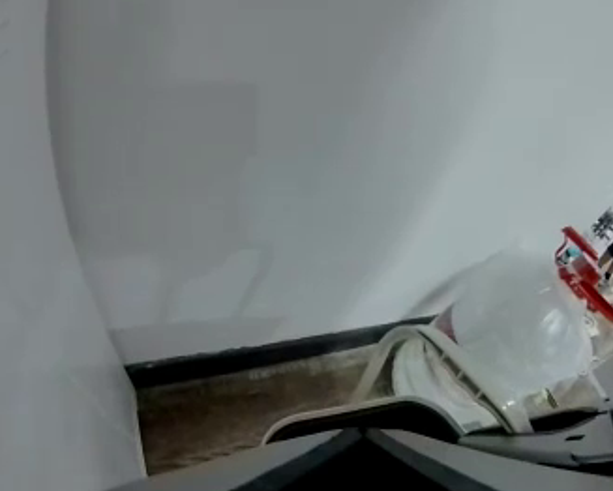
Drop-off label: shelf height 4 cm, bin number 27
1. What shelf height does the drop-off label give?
The label gives a shelf height of 4 cm.
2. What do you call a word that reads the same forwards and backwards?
A palindrome
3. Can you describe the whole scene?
The view looks down into a corner where pale walls meet a brown floor along a dark strip. Pale plastic items and something red are gathered on the right, while the left side of the floor is mostly clear. Dark and grey gripper parts show along the bottom edge.
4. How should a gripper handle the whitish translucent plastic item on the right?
Grip it gently and lift slowly, since it looks thin and could crumple or snag on the things beside it.
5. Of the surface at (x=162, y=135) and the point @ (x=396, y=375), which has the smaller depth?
the surface at (x=162, y=135)
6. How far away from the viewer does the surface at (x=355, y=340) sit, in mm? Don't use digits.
six hundred sixty-three millimetres
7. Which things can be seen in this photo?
There are pale walls, a dark baseboard, a brown floor, a pale curved plastic frame, a whitish translucent plastic item, a red item and part of the gripper.
